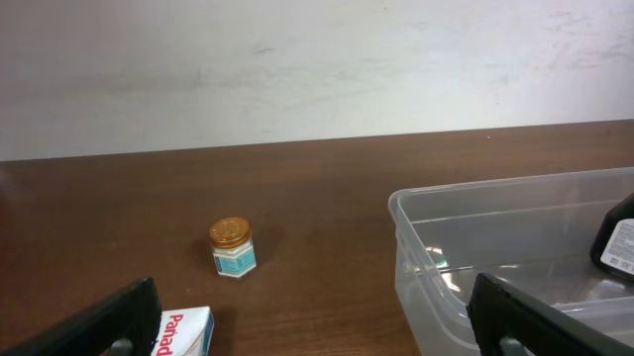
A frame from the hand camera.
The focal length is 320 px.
**Question:** I'm trying to figure out where the dark bottle is compared to the tips of the gripper fingers. Can you give me x, y, z in centimeters? The axes follow the camera: x right, y down, z forward.
**Answer:** (27.5, 3.0, 20.1)

